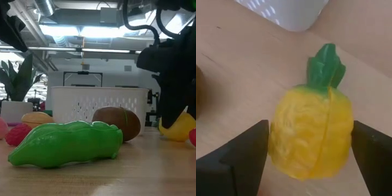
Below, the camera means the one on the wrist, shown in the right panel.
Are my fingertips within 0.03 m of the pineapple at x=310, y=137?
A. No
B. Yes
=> B
